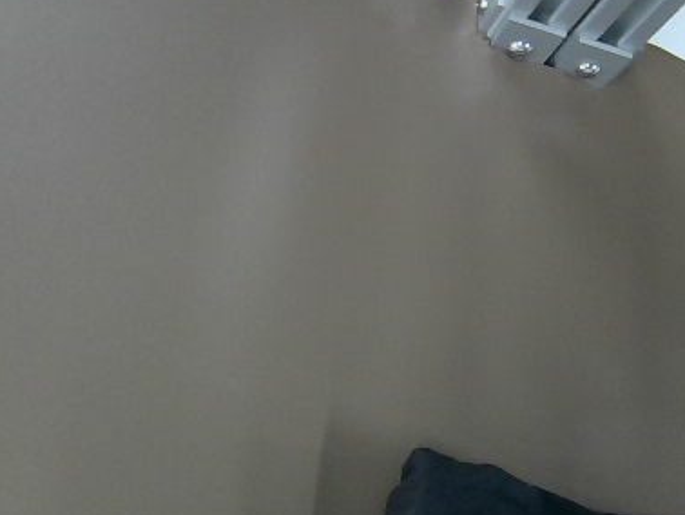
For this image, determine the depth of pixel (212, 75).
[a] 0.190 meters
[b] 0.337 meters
b
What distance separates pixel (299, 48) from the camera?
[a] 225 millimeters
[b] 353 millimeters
b
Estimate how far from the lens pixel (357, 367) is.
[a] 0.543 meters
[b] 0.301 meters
b
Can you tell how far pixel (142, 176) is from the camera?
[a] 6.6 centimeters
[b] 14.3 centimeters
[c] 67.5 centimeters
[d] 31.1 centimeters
d
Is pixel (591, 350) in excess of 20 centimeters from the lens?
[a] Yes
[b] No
a
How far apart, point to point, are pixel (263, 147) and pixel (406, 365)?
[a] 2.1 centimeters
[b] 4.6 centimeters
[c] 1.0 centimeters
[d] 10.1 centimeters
d
